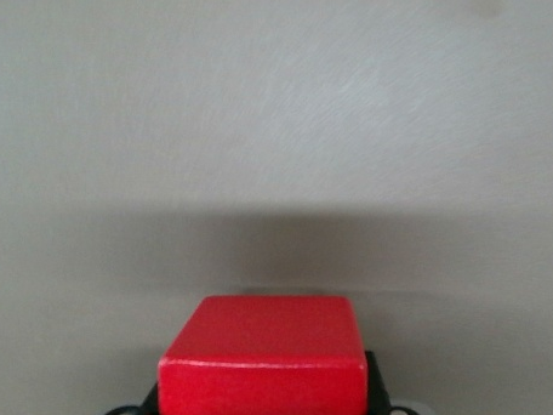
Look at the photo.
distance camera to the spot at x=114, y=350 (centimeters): 19.6
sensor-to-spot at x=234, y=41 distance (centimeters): 18.0
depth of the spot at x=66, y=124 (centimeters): 18.9
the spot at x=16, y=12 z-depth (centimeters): 18.7
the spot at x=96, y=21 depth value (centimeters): 18.4
